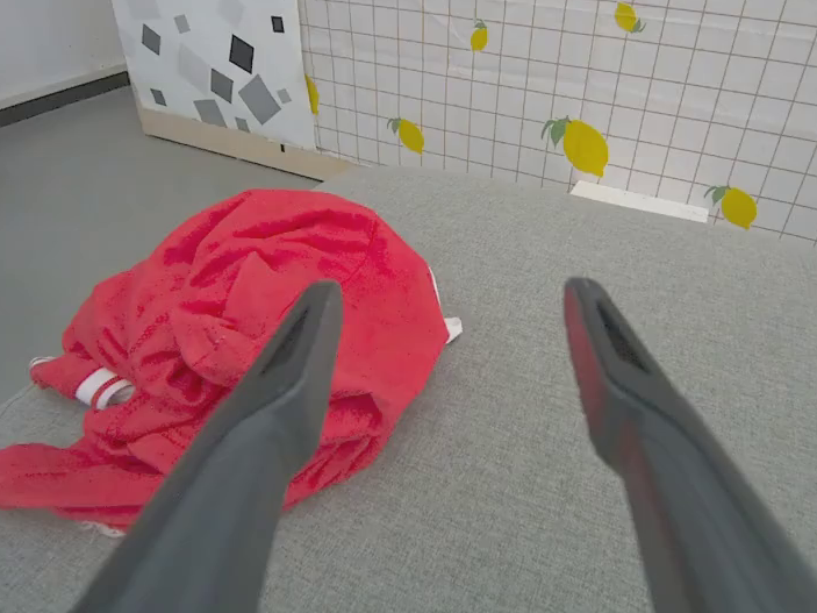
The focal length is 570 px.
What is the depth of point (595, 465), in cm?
25.1
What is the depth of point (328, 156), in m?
1.248
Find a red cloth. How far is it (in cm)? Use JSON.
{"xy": [172, 326], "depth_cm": 22.9}
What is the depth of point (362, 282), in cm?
28.9
